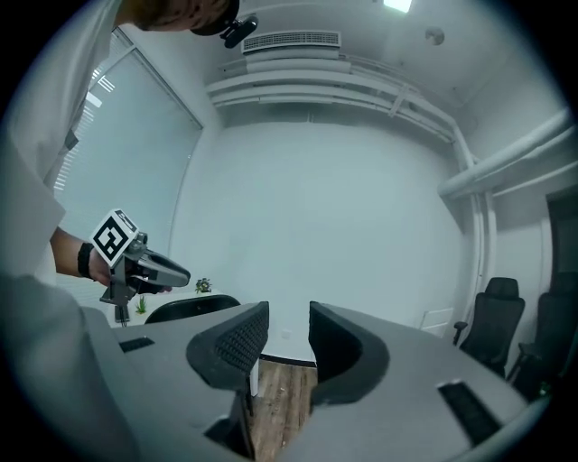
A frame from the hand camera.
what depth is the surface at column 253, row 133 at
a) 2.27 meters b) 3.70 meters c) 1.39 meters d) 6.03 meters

c)

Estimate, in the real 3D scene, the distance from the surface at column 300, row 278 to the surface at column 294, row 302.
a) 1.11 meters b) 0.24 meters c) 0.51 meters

b)

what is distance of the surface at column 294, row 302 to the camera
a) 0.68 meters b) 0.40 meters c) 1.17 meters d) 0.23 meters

c)

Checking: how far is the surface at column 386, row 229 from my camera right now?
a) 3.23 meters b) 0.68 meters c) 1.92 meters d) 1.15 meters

d)

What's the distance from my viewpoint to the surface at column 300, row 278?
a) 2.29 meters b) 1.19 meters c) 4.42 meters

b)

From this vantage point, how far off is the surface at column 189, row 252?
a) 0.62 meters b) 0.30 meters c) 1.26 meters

c)

